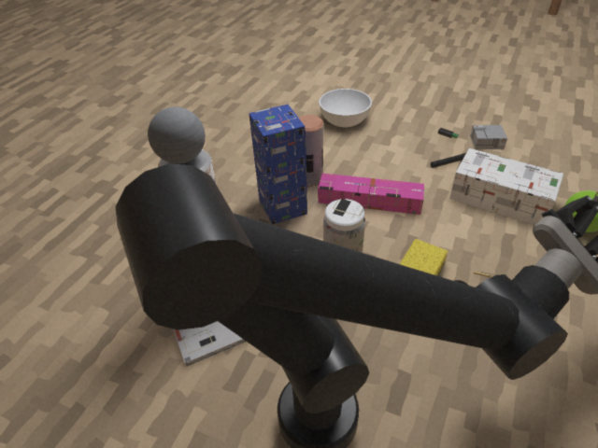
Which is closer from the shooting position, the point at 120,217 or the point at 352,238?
the point at 120,217

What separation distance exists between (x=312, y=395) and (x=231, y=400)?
0.206 m

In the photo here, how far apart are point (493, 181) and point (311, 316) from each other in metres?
0.540

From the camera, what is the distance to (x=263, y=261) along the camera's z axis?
1.034 ft

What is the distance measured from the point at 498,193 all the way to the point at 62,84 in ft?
3.719

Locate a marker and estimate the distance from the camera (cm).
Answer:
[448, 161], 95.9 cm

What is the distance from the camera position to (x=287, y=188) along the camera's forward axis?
812 mm

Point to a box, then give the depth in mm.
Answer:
(372,192), 854 mm

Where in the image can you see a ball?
[176,135]

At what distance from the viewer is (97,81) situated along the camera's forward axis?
1.285 m

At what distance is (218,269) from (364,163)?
73.5cm

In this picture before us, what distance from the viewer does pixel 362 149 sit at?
101.5cm

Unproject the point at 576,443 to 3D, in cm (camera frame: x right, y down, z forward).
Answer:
(33.0, 26.2, 56.5)

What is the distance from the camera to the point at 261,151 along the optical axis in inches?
30.32

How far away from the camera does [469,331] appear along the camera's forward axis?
0.438 m

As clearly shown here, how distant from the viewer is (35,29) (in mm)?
1573

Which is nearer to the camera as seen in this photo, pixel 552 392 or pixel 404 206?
pixel 552 392

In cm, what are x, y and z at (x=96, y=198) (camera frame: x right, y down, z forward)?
(-39.5, -5.0, 92.6)

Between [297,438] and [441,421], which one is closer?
[297,438]

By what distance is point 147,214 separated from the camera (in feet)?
0.950
